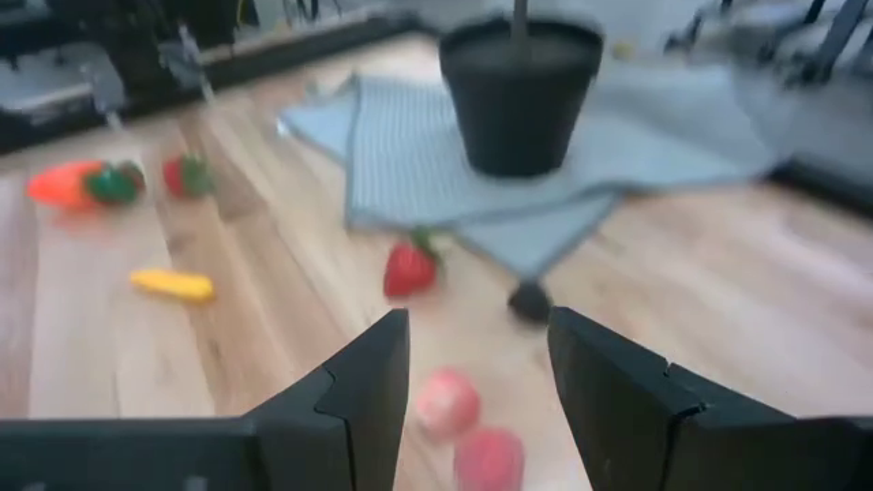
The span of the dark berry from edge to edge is two centimetres.
